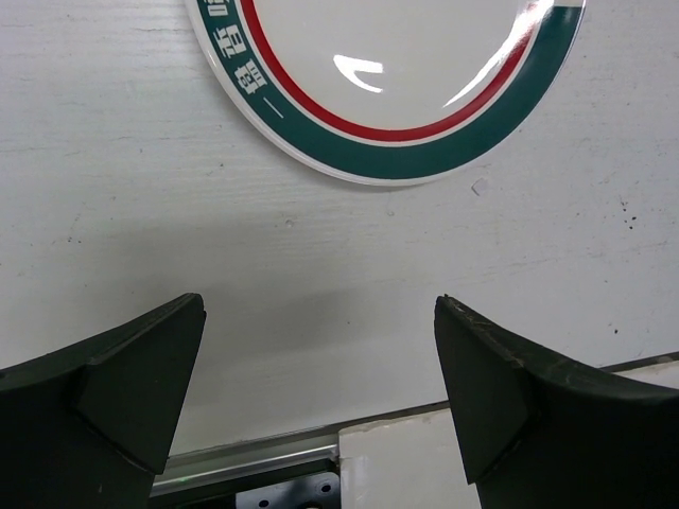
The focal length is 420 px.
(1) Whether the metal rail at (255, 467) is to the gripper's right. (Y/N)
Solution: N
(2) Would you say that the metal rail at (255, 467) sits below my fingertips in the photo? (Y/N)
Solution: Y
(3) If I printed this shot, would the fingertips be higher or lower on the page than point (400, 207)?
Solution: lower
